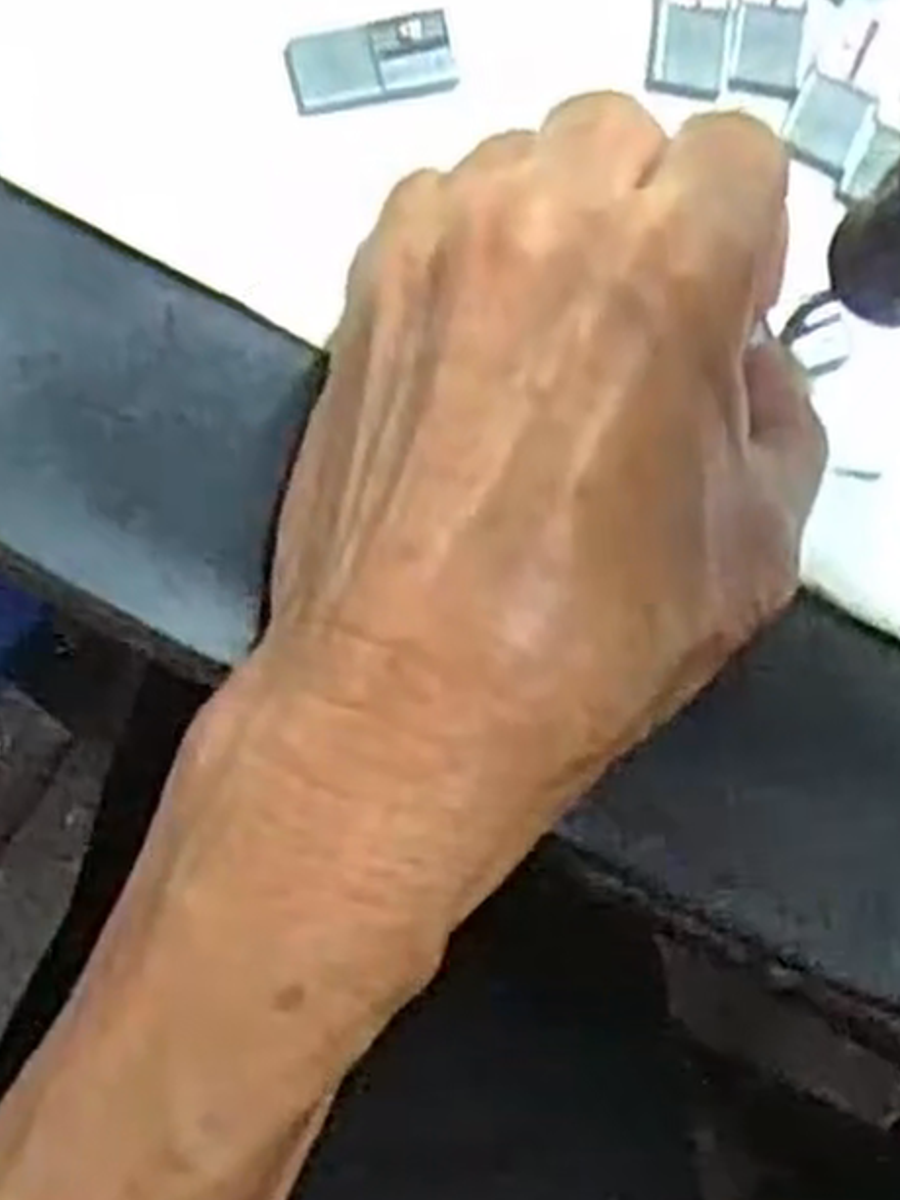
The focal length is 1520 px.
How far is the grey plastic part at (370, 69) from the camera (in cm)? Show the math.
Edge pixels: (288, 80), (453, 47)
True size ≈ 2.8 cm
Size in the image = √((453 − 288)² + (80 − 47)²) = 168 px
Distance = focal length × true size / size in the image = 1520 × 2.8 / 168 = 25.3 cm
